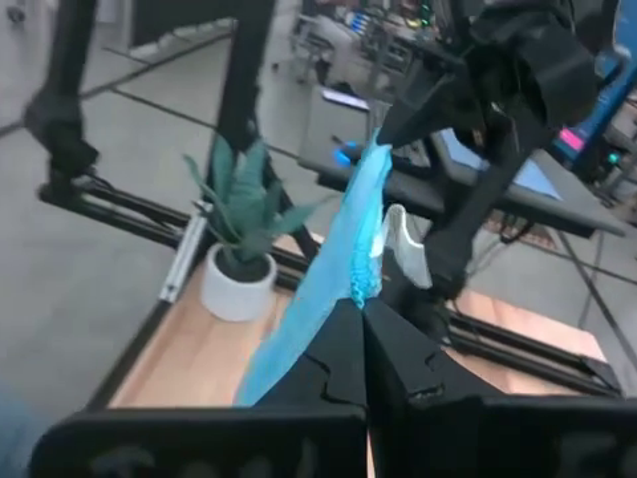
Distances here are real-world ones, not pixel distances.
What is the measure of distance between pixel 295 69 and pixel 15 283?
339.8 centimetres

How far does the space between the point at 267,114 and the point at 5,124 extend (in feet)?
5.93

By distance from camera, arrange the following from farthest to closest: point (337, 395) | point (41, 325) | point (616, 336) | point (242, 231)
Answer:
1. point (616, 336)
2. point (41, 325)
3. point (242, 231)
4. point (337, 395)

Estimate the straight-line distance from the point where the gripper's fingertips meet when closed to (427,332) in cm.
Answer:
63.0

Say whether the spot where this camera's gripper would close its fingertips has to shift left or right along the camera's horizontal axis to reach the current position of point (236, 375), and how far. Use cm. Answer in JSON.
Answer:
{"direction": "left", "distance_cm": 11.4}

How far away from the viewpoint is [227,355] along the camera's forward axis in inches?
22.52

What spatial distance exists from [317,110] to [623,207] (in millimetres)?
4400

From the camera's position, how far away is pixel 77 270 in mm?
1688

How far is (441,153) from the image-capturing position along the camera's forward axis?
1.01 m

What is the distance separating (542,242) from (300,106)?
2311mm

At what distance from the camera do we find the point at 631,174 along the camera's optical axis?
4552mm

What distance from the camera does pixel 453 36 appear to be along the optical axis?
0.31 m

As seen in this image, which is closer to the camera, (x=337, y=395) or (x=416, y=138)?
(x=337, y=395)

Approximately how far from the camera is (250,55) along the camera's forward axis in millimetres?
530

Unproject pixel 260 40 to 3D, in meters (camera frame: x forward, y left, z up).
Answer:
(0.521, 0.070, 0.241)

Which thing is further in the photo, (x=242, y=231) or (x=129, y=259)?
(x=129, y=259)

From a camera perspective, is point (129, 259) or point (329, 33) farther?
point (329, 33)

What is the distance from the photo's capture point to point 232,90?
1.814ft

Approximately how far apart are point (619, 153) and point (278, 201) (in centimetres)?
518.6

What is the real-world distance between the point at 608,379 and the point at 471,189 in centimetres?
44.9

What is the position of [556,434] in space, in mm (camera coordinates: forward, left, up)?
(36, -20, -16)

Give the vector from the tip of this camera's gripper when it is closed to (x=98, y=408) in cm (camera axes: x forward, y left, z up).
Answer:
(35.4, 24.9, -16.6)

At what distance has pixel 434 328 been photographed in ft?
2.31

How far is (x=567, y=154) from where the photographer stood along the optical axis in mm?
827

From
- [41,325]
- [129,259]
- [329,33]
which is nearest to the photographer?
[41,325]

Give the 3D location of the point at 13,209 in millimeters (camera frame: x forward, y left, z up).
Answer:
(1842, 1331, 131)

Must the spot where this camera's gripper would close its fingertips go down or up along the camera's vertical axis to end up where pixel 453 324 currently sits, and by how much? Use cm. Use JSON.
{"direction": "down", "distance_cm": 12.9}
